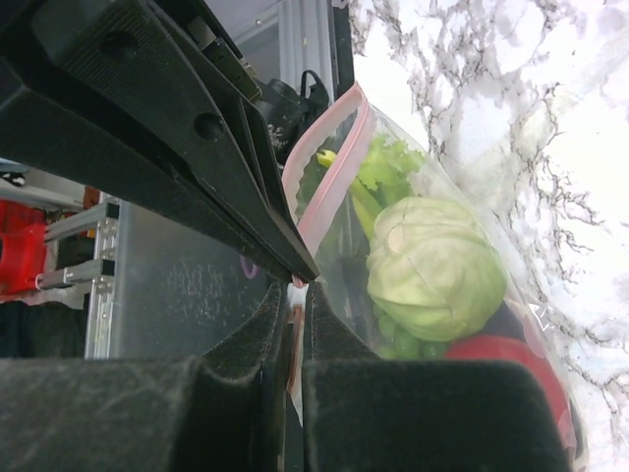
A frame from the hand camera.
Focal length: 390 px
Forward gap along the tool axis between gripper tips and the pale green cabbage ball? Answer in centimetres.
Answer: 5
Which way should the end effector shift to line up with the pale green cabbage ball, left or right?
Answer: right
